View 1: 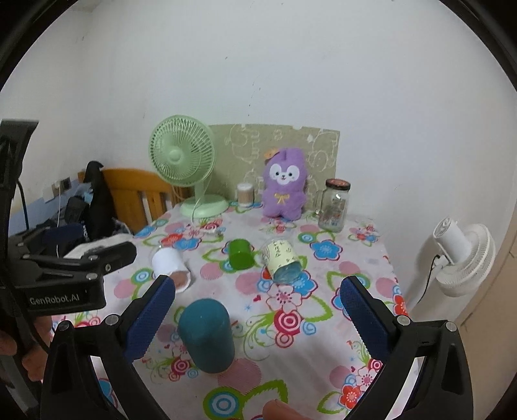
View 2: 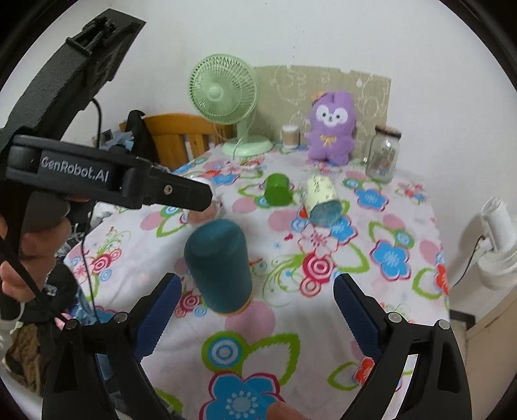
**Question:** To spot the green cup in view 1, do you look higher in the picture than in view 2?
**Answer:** no

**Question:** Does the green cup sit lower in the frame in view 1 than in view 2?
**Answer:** yes

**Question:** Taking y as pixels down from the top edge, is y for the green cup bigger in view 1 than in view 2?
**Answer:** yes

